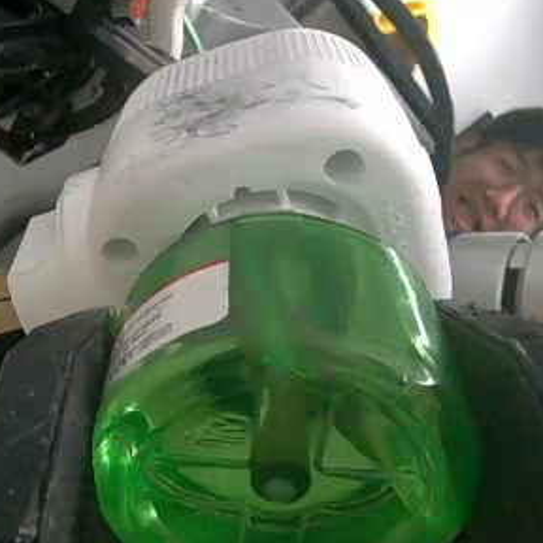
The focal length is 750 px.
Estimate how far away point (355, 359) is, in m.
0.073
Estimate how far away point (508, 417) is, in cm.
7.3
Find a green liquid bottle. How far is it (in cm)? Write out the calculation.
Pixel: (287, 455)
Edges: (102, 407), (464, 407)
Size in the image = 464 - 102 = 362 px
Real size ≈ 3.7 cm
Distance from the camera = focal length * real size / size in the image = 750 * 3.7 / 362 = 7.7 cm
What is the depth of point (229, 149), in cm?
10.2
